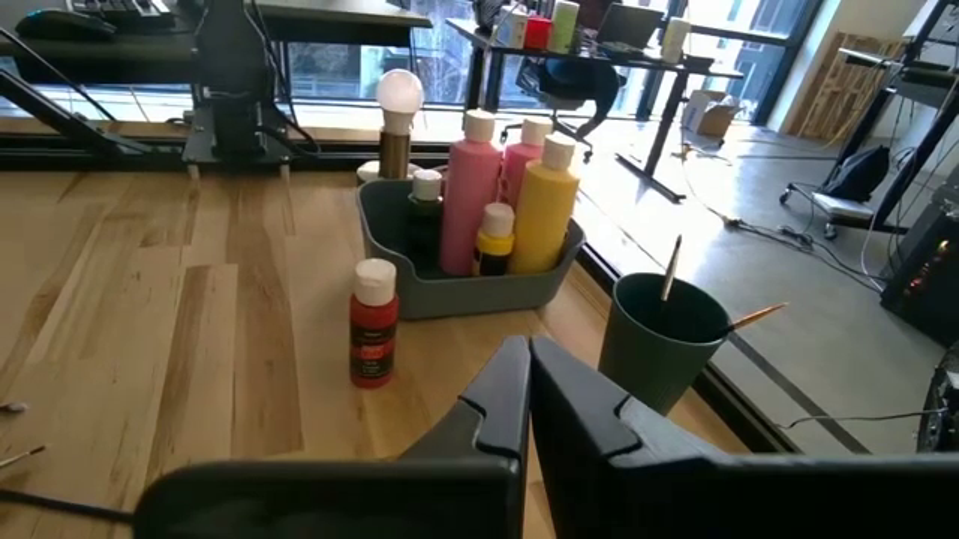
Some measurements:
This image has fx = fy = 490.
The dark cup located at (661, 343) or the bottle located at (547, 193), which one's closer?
The dark cup
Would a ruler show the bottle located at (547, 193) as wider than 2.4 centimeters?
Yes
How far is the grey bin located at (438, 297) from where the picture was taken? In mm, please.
426 millimeters
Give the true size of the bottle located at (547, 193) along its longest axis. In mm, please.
129 millimeters
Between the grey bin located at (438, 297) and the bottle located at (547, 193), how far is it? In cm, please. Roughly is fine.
13 centimeters
